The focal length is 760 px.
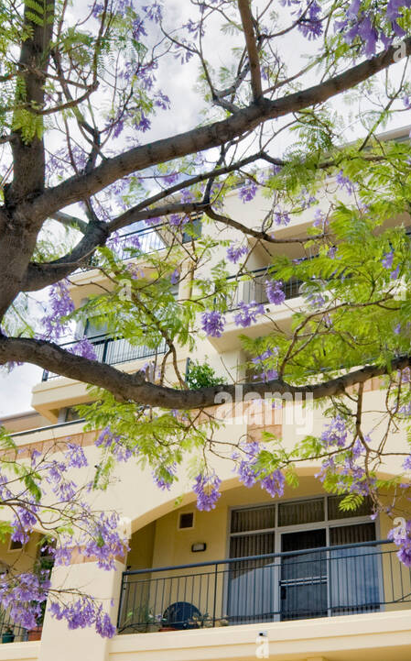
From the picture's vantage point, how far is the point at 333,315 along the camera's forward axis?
4.50 meters

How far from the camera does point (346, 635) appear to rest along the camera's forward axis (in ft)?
27.6

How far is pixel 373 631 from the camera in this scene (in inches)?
324

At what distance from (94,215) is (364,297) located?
166 cm

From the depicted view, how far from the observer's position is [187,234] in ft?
21.1

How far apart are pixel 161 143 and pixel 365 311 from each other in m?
1.39

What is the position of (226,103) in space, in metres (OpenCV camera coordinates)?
(0.14, -1.36, 4.94)

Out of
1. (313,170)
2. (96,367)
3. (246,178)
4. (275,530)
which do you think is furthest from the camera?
(275,530)

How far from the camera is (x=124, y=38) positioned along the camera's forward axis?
13.9 ft

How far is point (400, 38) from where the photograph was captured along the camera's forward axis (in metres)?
3.93

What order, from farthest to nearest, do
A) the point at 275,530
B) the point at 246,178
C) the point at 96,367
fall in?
the point at 275,530 → the point at 246,178 → the point at 96,367

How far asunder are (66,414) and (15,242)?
976 centimetres

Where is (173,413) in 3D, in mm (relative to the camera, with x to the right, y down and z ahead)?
(-223, 586, 5332)

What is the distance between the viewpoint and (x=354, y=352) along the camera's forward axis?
14.3ft

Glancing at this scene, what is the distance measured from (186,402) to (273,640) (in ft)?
19.4

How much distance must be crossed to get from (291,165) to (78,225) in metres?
1.32

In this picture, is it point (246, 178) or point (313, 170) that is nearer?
point (313, 170)

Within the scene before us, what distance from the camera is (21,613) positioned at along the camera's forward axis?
7055 millimetres

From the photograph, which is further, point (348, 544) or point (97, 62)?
point (348, 544)

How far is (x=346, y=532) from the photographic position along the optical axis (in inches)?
428

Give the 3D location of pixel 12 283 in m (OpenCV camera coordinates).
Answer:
(-0.92, -0.21, 3.83)

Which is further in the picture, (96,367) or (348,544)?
(348,544)

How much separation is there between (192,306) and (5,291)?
6.47 feet
